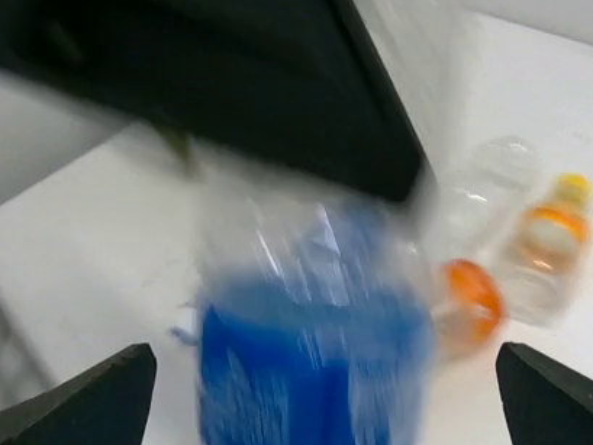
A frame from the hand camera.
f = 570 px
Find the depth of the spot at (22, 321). 55.9 cm
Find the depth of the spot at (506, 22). 77.9 cm
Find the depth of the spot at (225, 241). 57.9 cm
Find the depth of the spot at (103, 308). 54.9 cm
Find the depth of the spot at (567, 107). 62.5 cm
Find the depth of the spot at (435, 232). 52.8 cm
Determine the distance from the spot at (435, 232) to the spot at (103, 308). 32.2 cm
